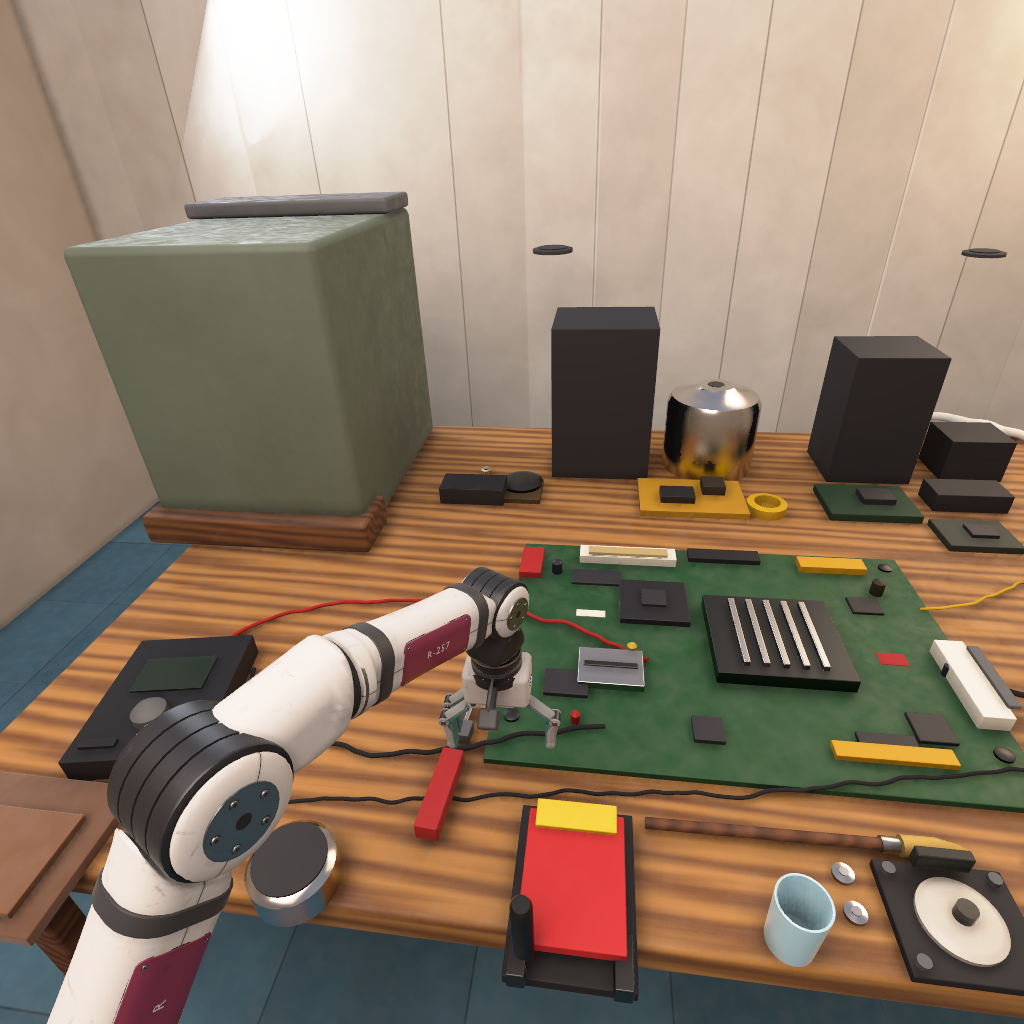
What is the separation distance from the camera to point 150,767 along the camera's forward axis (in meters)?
0.413

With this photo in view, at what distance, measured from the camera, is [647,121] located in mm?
2393

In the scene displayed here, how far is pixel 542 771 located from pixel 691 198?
93.98 inches

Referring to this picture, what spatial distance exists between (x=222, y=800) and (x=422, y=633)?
0.219 m

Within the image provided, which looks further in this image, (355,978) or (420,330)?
(420,330)

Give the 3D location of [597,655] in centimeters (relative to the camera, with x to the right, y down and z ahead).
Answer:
(16.2, 27.1, 115.8)

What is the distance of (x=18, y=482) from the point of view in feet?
8.405

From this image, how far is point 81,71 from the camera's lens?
8.407ft

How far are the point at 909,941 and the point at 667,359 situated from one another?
2.464 m

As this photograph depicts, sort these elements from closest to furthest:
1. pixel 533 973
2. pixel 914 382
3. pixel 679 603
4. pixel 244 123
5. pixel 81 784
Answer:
pixel 533 973, pixel 81 784, pixel 679 603, pixel 914 382, pixel 244 123

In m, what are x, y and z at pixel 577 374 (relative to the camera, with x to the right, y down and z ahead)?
(0.177, -0.372, 1.655)

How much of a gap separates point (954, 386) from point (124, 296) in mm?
3173

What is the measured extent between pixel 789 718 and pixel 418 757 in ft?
2.060

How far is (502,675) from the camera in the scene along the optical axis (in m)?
0.741

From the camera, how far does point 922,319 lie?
8.634ft

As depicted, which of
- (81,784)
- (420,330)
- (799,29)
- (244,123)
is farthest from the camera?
(244,123)

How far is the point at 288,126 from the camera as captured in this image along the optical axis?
8.423 feet

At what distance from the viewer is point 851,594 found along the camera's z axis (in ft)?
4.280

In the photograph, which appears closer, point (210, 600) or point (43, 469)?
point (210, 600)

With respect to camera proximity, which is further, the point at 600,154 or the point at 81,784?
the point at 600,154

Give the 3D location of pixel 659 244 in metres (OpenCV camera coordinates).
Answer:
(0.630, -1.142, 2.615)

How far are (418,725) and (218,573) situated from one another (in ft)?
2.351

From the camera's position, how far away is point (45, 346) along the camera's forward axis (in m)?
2.663
